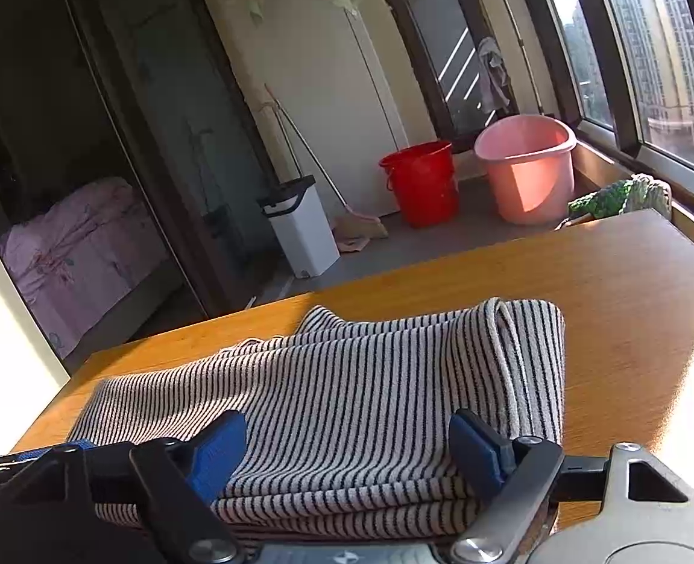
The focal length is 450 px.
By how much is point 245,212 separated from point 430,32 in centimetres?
128.9

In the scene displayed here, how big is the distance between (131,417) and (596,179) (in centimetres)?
184.1

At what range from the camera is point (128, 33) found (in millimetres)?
1449

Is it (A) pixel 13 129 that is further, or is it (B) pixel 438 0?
(B) pixel 438 0

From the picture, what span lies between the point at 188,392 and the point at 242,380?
30mm

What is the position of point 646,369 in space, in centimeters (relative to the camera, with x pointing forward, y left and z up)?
(16.8, -13.7, -3.7)

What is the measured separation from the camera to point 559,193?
1556 millimetres

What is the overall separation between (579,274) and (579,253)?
28mm

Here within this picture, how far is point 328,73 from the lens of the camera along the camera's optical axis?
202.1cm

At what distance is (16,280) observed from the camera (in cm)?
130.6

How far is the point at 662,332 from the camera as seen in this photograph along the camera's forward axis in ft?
0.60

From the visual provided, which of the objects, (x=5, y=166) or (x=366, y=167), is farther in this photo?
(x=366, y=167)

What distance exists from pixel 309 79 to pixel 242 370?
2115 mm

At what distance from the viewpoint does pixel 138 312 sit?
193.8 cm

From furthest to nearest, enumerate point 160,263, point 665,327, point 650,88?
point 160,263, point 650,88, point 665,327

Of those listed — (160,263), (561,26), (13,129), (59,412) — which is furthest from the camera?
(160,263)

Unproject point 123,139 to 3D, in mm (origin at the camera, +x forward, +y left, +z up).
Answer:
(1377, 779, 512)

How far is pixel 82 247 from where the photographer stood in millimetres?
1667

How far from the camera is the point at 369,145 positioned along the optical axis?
7.064 ft

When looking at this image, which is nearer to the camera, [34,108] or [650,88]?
[650,88]

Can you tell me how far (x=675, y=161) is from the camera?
3.442 ft

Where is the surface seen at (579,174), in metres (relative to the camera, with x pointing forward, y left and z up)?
(1.743, -1.016, 0.489)

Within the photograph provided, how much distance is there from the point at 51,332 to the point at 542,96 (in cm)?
240.4
